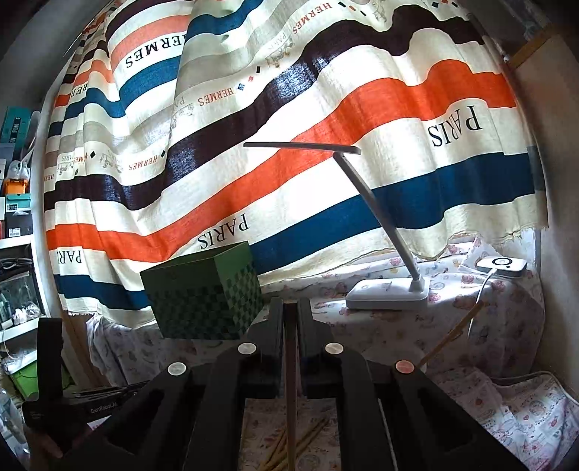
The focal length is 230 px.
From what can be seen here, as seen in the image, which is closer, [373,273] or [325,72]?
[325,72]

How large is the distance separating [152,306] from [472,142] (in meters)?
0.563

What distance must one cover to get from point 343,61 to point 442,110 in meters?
0.164

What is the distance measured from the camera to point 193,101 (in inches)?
13.43

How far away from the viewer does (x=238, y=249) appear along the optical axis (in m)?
0.381

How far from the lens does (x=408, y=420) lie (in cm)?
4.3

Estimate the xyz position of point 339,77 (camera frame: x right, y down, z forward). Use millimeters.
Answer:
(72, -232, 270)

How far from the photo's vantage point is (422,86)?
0.864ft

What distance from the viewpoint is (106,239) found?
0.381 m

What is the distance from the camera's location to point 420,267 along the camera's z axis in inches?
14.73

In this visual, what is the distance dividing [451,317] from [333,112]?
36.6 centimetres

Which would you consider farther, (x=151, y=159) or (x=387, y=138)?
(x=151, y=159)

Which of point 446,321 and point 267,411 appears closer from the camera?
point 446,321

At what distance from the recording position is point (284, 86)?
1.175ft

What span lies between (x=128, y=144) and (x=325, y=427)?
0.717 meters

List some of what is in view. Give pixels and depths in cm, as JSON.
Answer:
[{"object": "lamp", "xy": [386, 291], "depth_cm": 31.3}, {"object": "green checked box", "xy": [204, 291], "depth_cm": 31.4}]

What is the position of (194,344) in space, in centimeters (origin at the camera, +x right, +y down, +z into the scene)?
(-17.8, 20.1, 36.4)

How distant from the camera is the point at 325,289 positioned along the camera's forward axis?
414 mm
